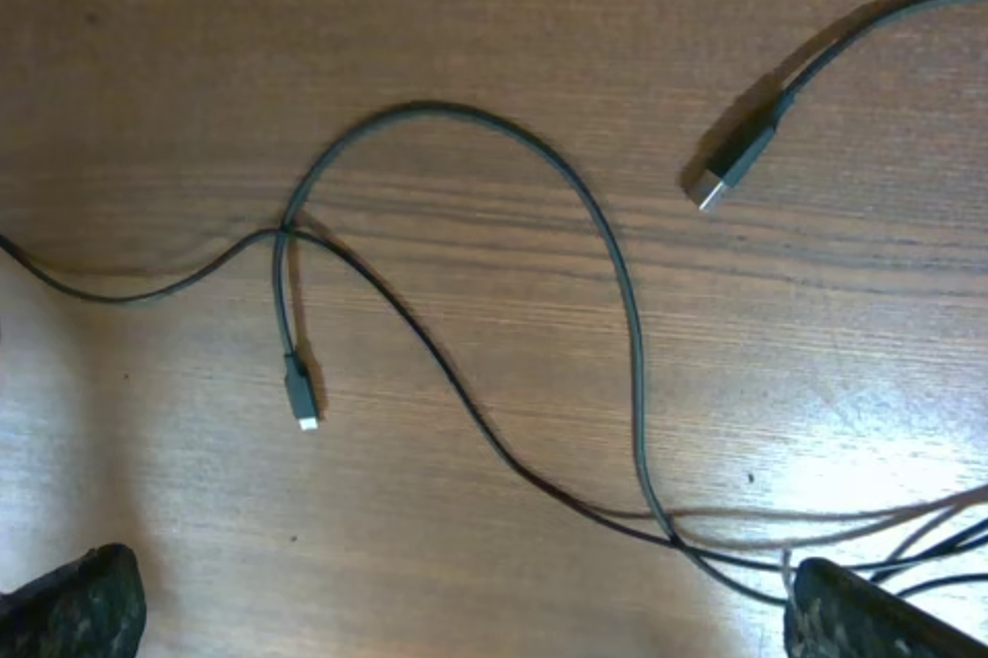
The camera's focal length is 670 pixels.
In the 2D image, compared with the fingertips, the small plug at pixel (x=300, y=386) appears higher.
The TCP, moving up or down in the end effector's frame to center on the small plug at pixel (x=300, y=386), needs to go 0.08 m down.
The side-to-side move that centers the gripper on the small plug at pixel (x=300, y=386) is 0.08 m left.
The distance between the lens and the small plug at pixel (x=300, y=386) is 0.32 m.
